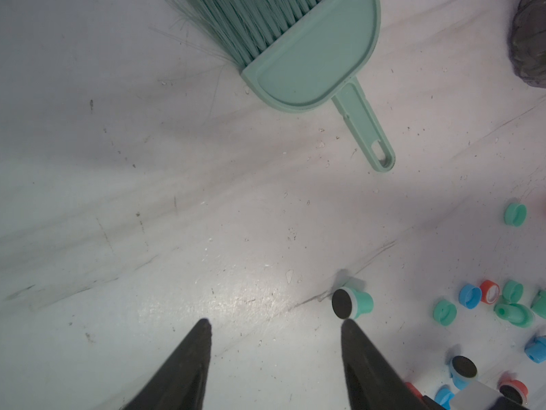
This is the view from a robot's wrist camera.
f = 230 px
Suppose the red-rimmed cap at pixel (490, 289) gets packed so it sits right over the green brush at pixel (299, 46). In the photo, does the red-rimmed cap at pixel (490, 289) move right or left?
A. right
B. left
B.
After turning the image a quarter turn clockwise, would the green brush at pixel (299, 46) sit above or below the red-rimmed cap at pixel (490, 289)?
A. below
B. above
B.
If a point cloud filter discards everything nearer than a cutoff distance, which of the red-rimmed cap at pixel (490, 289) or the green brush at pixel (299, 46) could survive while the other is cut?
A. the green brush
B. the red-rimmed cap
B.
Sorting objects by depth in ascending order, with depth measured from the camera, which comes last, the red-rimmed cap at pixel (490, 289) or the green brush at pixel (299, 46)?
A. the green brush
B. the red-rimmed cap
B.
